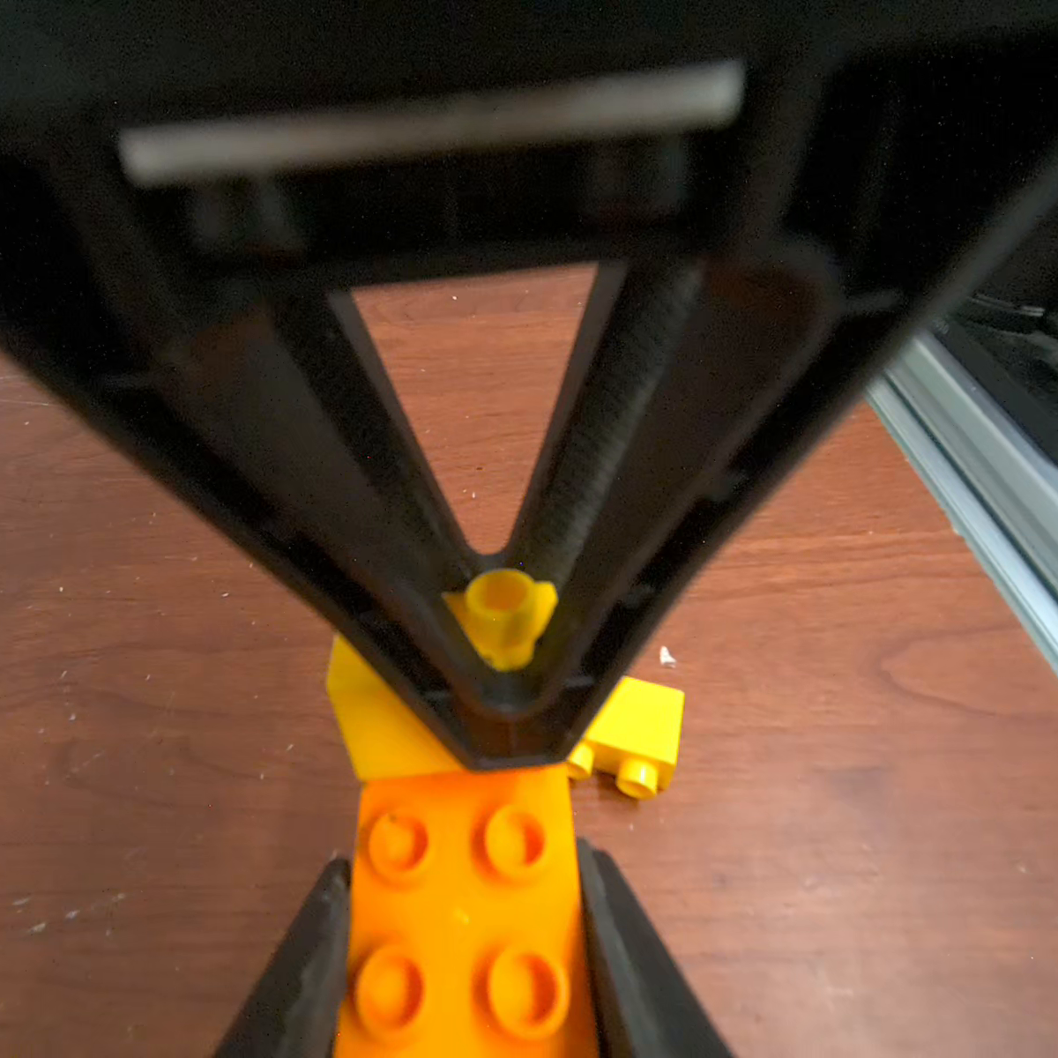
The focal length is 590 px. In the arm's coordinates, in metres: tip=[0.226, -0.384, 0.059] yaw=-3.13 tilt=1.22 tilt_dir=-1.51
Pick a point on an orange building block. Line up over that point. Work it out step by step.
Orange building block: pixel (471, 982)
Where the gripper would land: (473, 881)
Error right in the image ≈ 0.001 m
Error up in the image ≈ -0.014 m
Image right, in the arm's axes = (cos(yaw), sin(yaw)) = (cos(-3.13), sin(-3.13)) = (-1.000, -0.012)
Image up, in the arm's axes = (-sin(yaw), cos(yaw)) = (0.012, -1.000)
Move = error right × image right + error up × image up = 0.001 × (-1.000, -0.012) + (-0.014) × (0.012, -1.000) = (-0.001, 0.014) m
Target = tip + move = (0.226, -0.384) + (-0.001, 0.014) = (0.225, -0.370) m
Distance to move = √((-0.001)² + 0.014²) = 0.014 m
Lined up before the move (within 0.02 m)? 0.014 < 0.02, so yes
